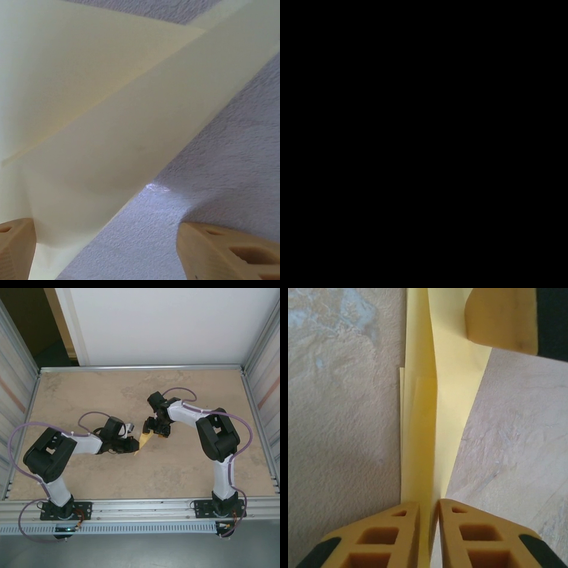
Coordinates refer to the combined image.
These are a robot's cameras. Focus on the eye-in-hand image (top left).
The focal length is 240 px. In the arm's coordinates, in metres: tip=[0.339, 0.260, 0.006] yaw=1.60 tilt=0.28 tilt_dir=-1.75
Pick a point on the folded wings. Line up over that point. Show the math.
Folded wings: at (98, 108)
Going straight down, the gripper lands at: (112, 222)
Offset right in the image ≈ -0.005 m
Offset up in the image ≈ 0.048 m
Image right, in the arm's axes = (cos(yaw), sin(yaw)) = (cos(1.60), sin(1.60)) = (-0.029, 1.000)
Image up, in the arm's axes = (-sin(yaw), cos(yaw)) = (-1.000, -0.029)
Move = offset right * image right + offset up * image up = -0.005 * (-0.029, 1.000) + 0.048 * (-1.000, -0.029) = (-0.048, -0.006) m
Goal = tip + move = (0.339, 0.260) + (-0.048, -0.006) = (0.291, 0.254) m
Length of the move = sqrt((-0.048)^2 + (-0.006)^2) = 0.048 m
Lined up to begin with (within 0.02 m)? 0.048 >= 0.02, so no
